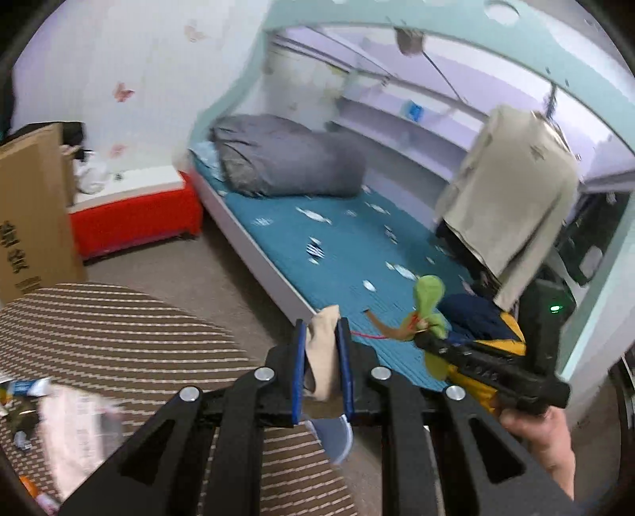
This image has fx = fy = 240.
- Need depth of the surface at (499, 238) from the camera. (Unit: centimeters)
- 66.3cm
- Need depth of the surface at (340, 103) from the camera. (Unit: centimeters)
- 176.7cm
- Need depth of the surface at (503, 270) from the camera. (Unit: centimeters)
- 70.7cm
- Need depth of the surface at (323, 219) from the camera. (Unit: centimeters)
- 118.8cm
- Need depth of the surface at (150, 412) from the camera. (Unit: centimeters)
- 15.9cm
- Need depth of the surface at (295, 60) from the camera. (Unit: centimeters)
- 126.2cm
